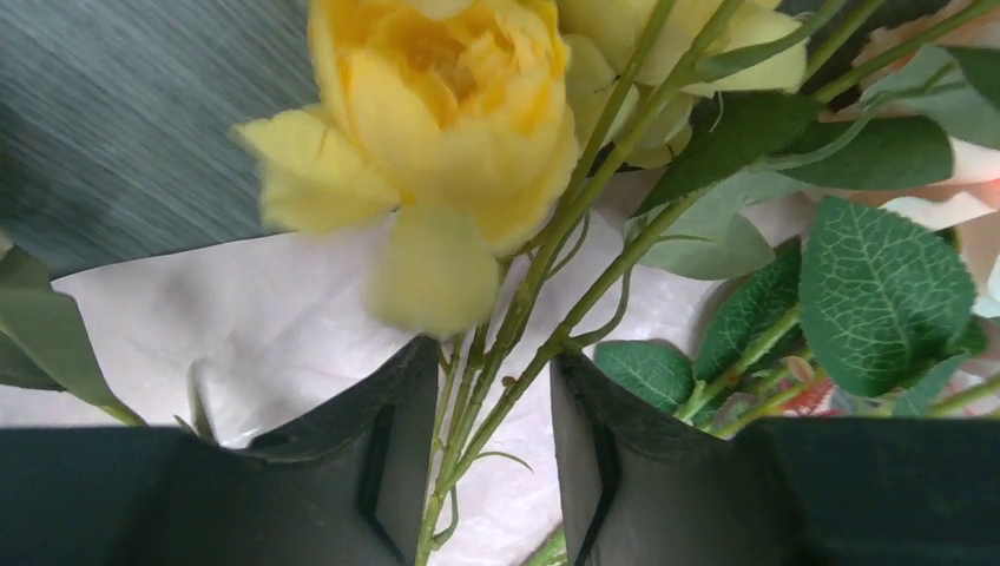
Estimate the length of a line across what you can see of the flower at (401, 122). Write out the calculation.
Physical size ≈ 5.0 cm
Opposite edges: (315, 72), (549, 209)
Size in pixels = √((549 - 315)² + (209 - 72)²) = 271 px
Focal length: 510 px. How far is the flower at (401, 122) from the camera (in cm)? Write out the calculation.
Depth = focal length · physical size / size in pixels = 510 · 5.0 / 271 = 9.4 cm
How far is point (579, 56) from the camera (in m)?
0.107
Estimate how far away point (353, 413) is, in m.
0.088
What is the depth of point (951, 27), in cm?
10.8
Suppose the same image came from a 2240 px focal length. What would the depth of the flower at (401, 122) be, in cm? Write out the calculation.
Depth = focal length · physical size / size in pixels = 2240 · 5.0 / 271 = 41.3 cm
